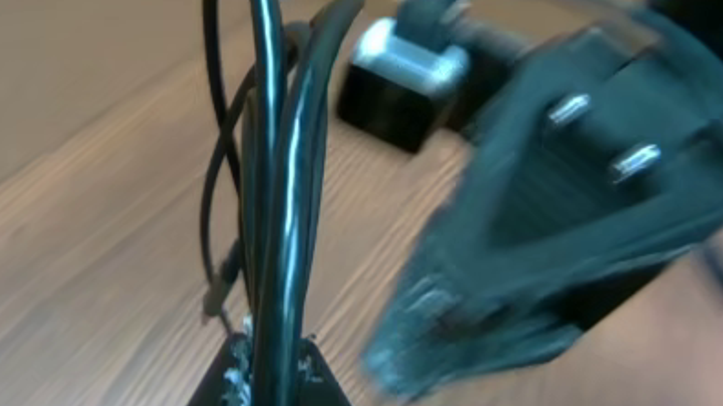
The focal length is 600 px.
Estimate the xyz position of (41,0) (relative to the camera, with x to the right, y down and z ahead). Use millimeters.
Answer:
(-318, -201, 541)

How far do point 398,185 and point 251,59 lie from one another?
0.30 meters

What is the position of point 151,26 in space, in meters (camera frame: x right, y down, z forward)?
(-0.264, -0.221, 0.705)

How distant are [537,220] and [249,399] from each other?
0.10 metres

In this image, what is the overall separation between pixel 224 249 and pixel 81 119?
255mm

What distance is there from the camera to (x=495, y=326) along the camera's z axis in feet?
0.67

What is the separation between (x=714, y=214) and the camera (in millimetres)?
158

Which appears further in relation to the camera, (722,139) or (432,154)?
(432,154)

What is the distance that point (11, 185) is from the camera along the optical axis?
1.971ft

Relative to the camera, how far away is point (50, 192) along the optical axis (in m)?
0.60

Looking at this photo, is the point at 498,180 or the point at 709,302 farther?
the point at 709,302

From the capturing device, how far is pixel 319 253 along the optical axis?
1.983ft

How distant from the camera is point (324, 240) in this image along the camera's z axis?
2.026ft

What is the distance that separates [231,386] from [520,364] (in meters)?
0.15

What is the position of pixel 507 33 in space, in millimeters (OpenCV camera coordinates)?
(204, -241, 860)

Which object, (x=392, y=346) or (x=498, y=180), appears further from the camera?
(x=392, y=346)

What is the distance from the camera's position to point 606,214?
162mm

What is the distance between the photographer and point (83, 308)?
0.52m

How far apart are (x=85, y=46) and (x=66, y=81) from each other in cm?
4.4

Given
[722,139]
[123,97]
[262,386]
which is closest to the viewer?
[262,386]

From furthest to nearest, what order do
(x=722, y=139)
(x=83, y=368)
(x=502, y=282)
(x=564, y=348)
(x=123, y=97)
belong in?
(x=123, y=97)
(x=83, y=368)
(x=564, y=348)
(x=722, y=139)
(x=502, y=282)

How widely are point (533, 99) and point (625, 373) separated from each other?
1.545 ft

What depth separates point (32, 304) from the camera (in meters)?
0.51
